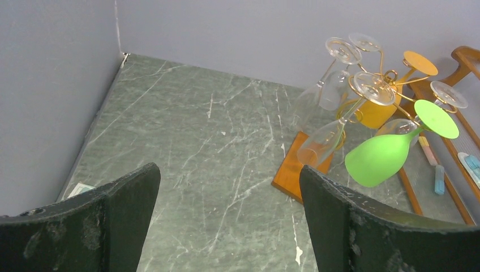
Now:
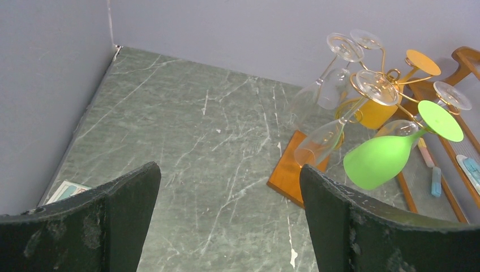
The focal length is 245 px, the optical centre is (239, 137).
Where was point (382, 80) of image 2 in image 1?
[380, 81]
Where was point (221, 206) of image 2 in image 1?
[227, 206]
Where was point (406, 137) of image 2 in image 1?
[404, 135]
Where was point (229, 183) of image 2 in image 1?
[235, 183]
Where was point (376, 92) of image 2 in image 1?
[374, 92]
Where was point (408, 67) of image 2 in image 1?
[406, 68]
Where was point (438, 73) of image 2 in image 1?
[436, 73]
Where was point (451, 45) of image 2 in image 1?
[451, 44]
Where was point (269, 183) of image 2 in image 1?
[273, 183]
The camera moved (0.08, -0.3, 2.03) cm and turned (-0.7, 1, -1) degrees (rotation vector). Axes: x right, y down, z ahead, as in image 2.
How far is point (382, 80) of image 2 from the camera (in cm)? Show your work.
Match in image 1: (380, 81)
Lens distortion: small
Corrected for the turn = (380, 81) rotated by (0.7, -1, 1) degrees = (376, 81)
Disparity in x = 376 - 382 = -6 px, too small to triangulate
Depth by eye ≈ 36.5 cm
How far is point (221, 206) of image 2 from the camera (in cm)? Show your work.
Match in image 1: (227, 206)
Lens distortion: small
Corrected for the turn = (227, 206) rotated by (0.7, -1, 1) degrees = (222, 203)
Disparity in y = 203 - 206 = -3 px, too small to triangulate
Depth by eye ≈ 54.6 cm
